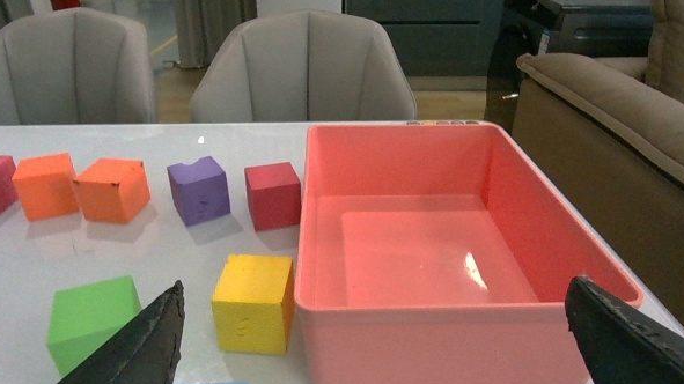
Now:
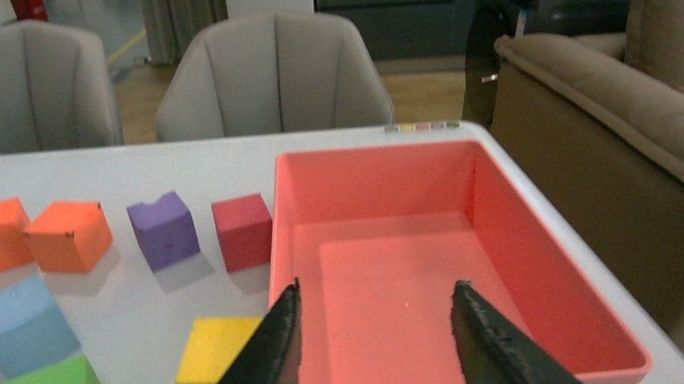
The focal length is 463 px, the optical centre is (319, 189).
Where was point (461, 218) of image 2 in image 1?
[476, 200]
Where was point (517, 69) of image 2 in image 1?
[538, 85]
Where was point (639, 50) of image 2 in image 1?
[660, 73]
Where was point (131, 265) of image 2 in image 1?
[167, 220]
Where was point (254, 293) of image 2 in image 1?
[280, 249]
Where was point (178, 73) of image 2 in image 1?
[215, 62]
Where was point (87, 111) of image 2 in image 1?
[127, 92]
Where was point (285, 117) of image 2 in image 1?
[311, 110]
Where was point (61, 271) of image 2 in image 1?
[103, 220]
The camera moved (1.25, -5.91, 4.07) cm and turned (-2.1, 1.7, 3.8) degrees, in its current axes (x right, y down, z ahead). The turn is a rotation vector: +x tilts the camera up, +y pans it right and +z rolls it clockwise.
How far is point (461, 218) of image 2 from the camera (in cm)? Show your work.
In image 1: (476, 200)
Lens distortion: small
With the camera's turn undone = (476, 200) rotated by (2.1, -1.7, -3.8) degrees = (461, 173)
Disparity in y = 173 - 218 = -45 px
Pixels from centre = 173 - 189 = -16 px
Depth = (focal length * move down - pixels from centre * move ahead) / disparity = (463 * (-5.91) - (-16) * 4.07) / (-45) = (-2736.33 - (-65.12)) / (-45) = -2671.21 / (-45) = 59.4 cm
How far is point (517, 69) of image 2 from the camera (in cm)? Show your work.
In image 1: (538, 85)
Lens distortion: small
With the camera's turn undone = (538, 85) rotated by (2.1, -1.7, -3.8) degrees = (516, 55)
Disparity in y = 55 - 69 = -14 px
Pixels from centre = 55 - 189 = -134 px
Depth = (focal length * move down - pixels from centre * move ahead) / disparity = (463 * (-5.91) - (-134) * 4.07) / (-14) = (-2736.33 - (-545.38)) / (-14) = -2190.95 / (-14) = 156.5 cm
